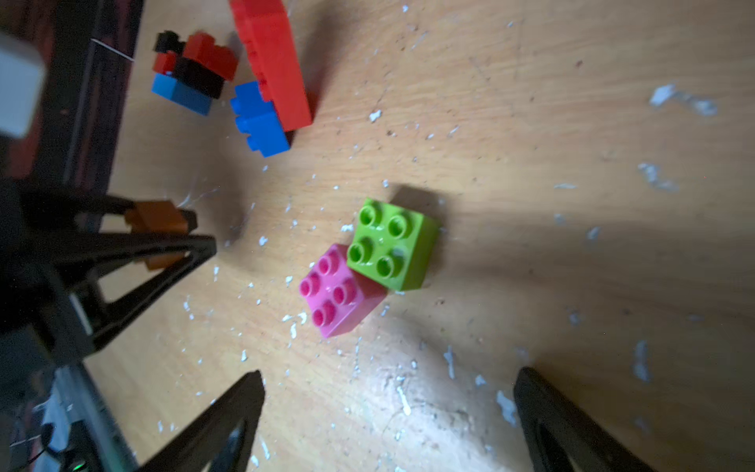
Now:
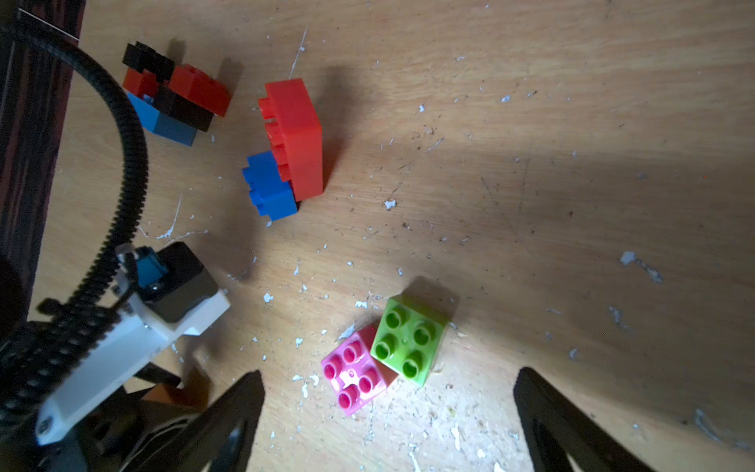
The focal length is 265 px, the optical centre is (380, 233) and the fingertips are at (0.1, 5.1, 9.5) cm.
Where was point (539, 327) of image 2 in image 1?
[546, 210]
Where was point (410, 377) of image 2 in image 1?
[384, 276]
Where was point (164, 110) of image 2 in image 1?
[180, 78]
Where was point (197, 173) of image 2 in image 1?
[211, 139]
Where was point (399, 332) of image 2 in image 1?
[375, 232]
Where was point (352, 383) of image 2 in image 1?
[328, 298]
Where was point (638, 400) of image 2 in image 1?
[690, 279]
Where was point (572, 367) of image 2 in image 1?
[593, 250]
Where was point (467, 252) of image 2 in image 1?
[456, 143]
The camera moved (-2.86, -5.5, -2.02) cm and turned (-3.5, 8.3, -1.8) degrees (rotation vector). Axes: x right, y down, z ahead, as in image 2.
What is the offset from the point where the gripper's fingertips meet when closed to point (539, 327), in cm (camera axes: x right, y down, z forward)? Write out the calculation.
Same point in image 1: (546, 210)
Lens distortion: small
Corrected for the turn = (546, 210) rotated by (3.5, -8.3, 1.8) degrees = (498, 200)
Parallax in y = 200 - 327 = -127 px
Pixels from centre = 200 - 233 = -33 px
Depth = (focal length · move down - pixels from centre · move ahead) / parallax = (265 · (-5.5) - (-33) · (-2.02)) / (-127) = (-1457.5 - 66.66) / (-127) = -1524.16 / (-127) = 12.0 cm
Right of the camera ≈ 7.2 cm
Down from the camera ≈ 4.0 cm
Offset = (right, down, depth) - fingertips = (7.2, 4.0, 12.0) - (0.1, 5.1, 9.5) = (7.1, -1.1, 2.5) cm
If I closed now, would that point be between the fingertips? no
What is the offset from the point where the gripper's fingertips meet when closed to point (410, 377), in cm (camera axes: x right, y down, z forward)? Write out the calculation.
Same point in image 1: (384, 276)
Lens distortion: small
Corrected for the turn = (384, 276) rotated by (3.5, -8.3, 1.8) degrees = (344, 259)
Parallax in y = 259 - 377 = -118 px
Pixels from centre = 259 - 233 = 26 px
Depth = (focal length · move down - pixels from centre · move ahead) / parallax = (265 · (-5.5) - 26 · (-2.02)) / (-118) = (-1457.5 - (-52.52)) / (-118) = -1404.98 / (-118) = 11.9 cm
Right of the camera ≈ 1.3 cm
Down from the camera ≈ 6.0 cm
Offset = (right, down, depth) - fingertips = (1.3, 6.0, 11.9) - (0.1, 5.1, 9.5) = (1.2, 0.9, 2.4) cm
If I closed now, would that point be between the fingertips? no
